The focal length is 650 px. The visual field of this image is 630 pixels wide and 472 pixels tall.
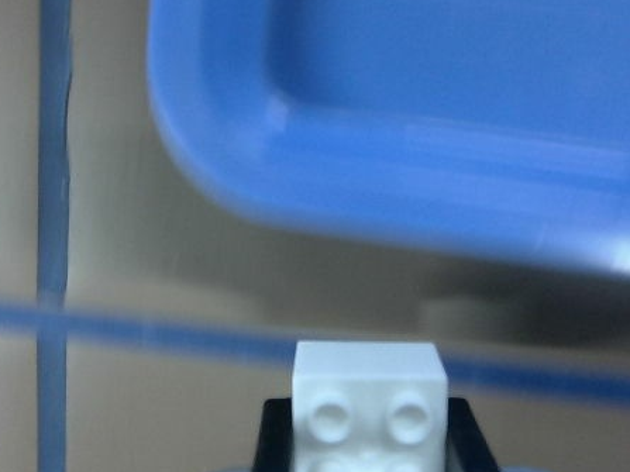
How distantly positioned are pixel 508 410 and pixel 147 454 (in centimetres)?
12.7

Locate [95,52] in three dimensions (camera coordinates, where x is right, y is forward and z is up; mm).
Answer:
(-72, 210, 60)

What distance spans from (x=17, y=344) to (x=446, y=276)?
6.00 inches

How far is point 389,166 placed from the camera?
204 millimetres

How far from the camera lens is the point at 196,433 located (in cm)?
23.5

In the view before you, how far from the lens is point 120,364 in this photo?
0.233 metres

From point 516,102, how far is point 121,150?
0.127 meters

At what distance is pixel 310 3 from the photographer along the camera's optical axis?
0.197 meters

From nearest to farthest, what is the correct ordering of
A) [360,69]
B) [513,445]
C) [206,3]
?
[206,3] < [360,69] < [513,445]

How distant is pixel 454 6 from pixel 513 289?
89 mm

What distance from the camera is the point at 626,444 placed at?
21.6 centimetres

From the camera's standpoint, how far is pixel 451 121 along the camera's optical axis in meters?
0.199

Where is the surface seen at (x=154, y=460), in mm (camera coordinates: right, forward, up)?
(-58, 240, -80)

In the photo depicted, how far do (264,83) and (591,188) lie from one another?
0.347 feet

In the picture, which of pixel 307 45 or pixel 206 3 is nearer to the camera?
pixel 206 3

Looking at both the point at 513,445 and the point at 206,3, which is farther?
the point at 513,445

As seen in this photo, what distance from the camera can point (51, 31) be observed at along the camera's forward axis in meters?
0.210

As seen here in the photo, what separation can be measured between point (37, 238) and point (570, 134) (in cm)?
17.9

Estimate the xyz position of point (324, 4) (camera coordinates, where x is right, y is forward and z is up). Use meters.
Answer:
(0.003, 0.196, 0.071)

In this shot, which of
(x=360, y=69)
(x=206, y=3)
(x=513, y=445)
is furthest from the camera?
(x=513, y=445)

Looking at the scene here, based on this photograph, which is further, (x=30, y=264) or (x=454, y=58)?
(x=30, y=264)

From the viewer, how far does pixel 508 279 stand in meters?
0.205

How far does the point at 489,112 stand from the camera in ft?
0.647
